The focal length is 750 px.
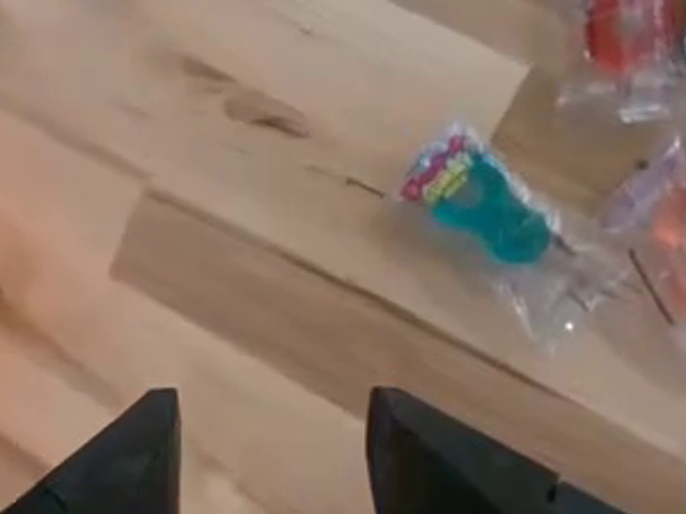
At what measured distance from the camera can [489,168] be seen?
0.25 m

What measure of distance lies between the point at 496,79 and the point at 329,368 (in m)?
0.11

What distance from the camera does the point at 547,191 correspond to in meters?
0.26

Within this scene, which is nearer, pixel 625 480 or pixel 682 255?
pixel 682 255

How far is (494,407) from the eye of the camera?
269 millimetres

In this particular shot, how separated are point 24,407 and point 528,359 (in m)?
0.20

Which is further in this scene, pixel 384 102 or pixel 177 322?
pixel 177 322

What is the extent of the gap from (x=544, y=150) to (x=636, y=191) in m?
0.03

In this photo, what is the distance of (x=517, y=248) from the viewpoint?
0.25 meters

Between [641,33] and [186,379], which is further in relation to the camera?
[186,379]

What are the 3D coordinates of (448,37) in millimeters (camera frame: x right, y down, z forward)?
(33, -71, 253)

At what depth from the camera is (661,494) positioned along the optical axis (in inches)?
10.43

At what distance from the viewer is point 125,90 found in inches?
10.67

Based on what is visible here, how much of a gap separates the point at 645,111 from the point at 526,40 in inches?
1.65

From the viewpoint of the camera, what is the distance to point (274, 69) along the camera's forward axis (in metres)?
0.26

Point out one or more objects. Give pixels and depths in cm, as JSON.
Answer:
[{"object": "green candy", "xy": [487, 203], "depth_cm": 25.0}]

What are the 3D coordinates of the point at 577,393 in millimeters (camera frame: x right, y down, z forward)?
(77, 46, 264)

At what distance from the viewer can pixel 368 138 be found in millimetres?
262
